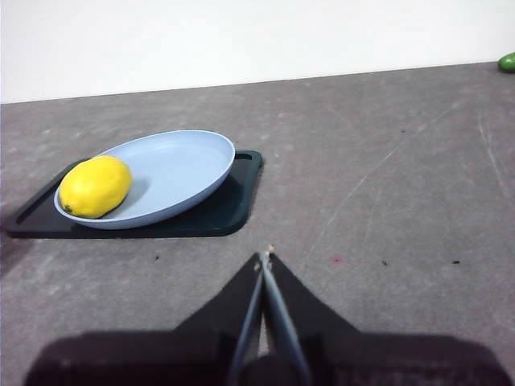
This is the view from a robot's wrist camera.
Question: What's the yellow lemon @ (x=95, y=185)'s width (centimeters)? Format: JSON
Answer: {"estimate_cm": 7.4}

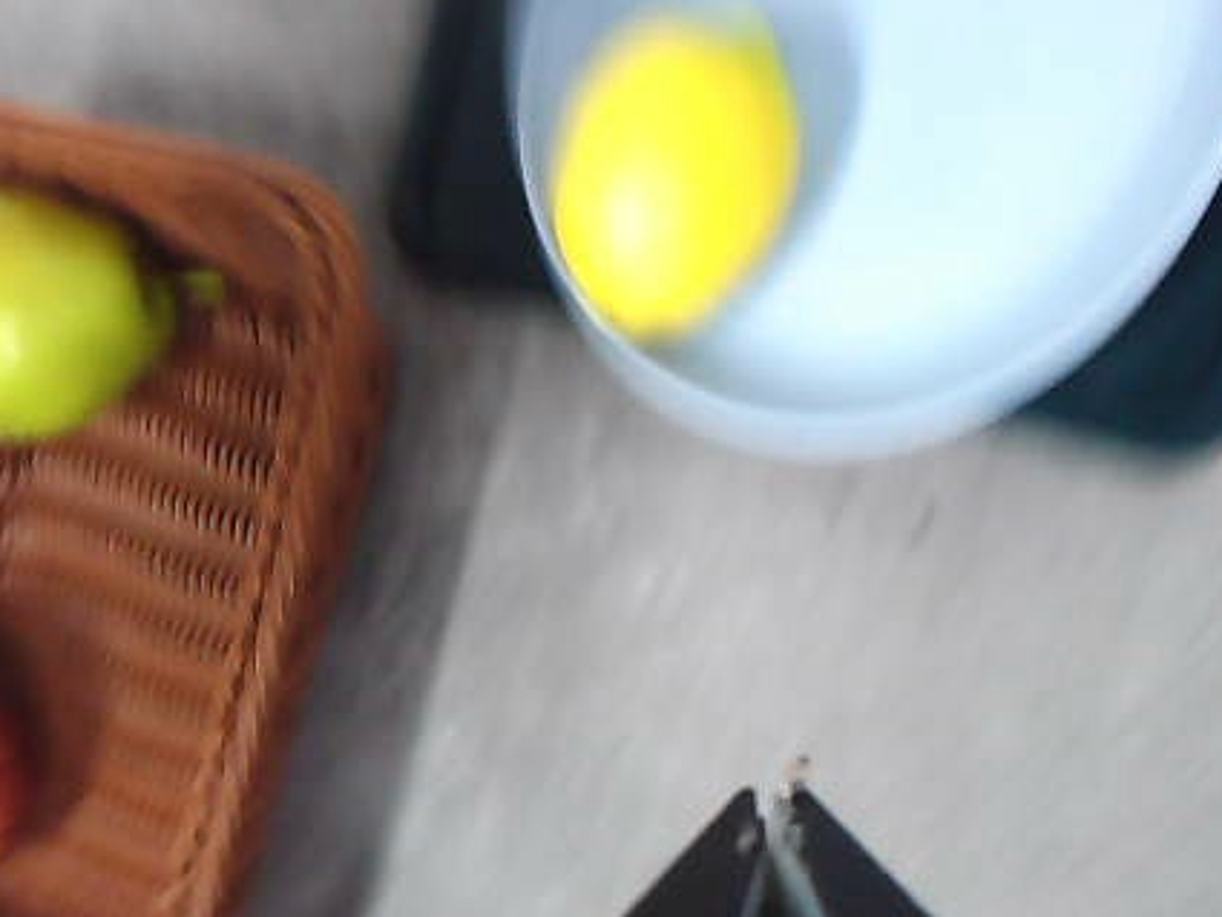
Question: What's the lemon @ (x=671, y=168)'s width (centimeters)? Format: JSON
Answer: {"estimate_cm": 6.2}

